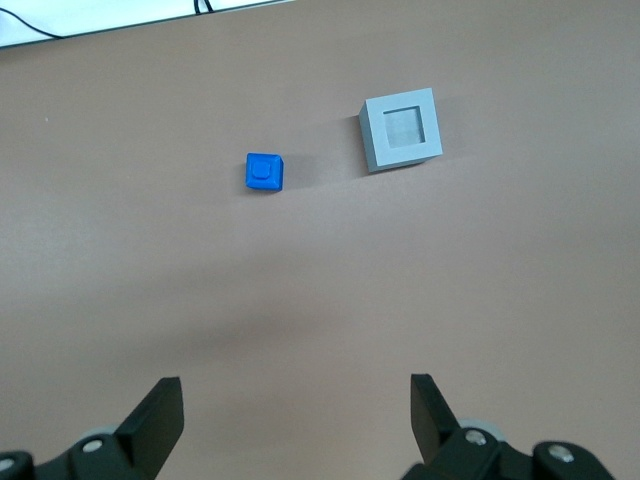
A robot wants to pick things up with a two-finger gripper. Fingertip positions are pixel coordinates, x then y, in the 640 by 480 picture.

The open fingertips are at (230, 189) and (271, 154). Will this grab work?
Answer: No

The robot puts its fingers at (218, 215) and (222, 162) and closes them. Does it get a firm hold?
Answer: No

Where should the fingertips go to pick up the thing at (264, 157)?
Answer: [[242, 171], [288, 174]]

